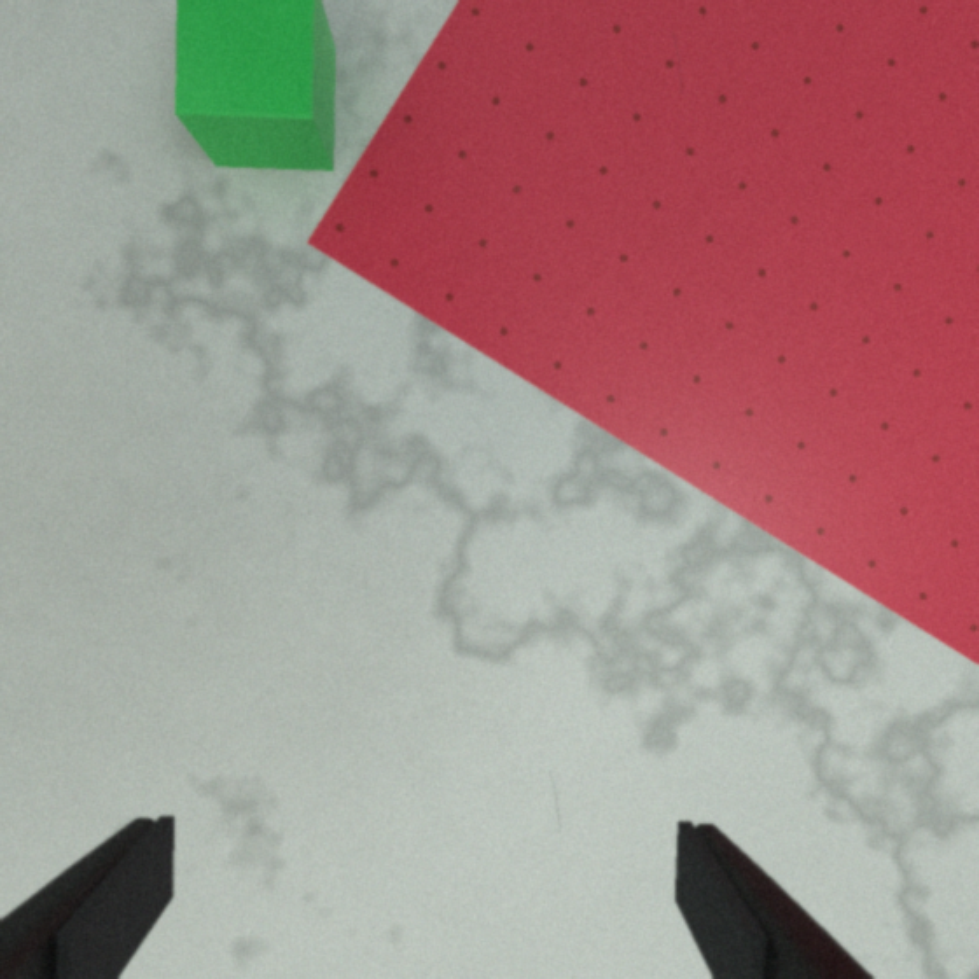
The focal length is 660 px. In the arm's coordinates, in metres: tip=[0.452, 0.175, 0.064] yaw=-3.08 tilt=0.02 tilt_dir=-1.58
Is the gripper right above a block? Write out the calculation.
Block: pixel (257, 83)
Where the gripper would land: (445, 676)
Offset right in the picture ≈ -0.052 m
Offset up in the picture ≈ 0.155 m
Picture right, in the arm's axes = (cos(yaw), sin(yaw)) = (cos(-3.08), sin(-3.08)) = (-0.998, -0.062)
Picture up, in the arm's axes = (-sin(yaw), cos(yaw)) = (0.062, -0.998)
Move = offset right × picture right + offset up × picture up = -0.052 × (-0.998, -0.062) + 0.155 × (0.062, -0.998) = (0.062, -0.151) m
Target = tip + move = (0.452, 0.175) + (0.062, -0.151) = (0.514, 0.024) m
Length of the move = √(0.062² + (-0.151)²) = 0.163 m
Lined up (within 0.02 m)? 0.163 ≥ 0.02, so no
